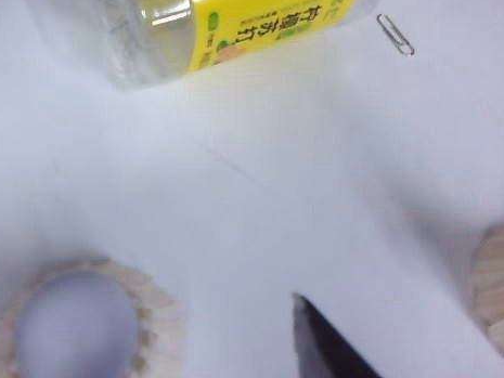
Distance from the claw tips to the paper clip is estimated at 223mm.
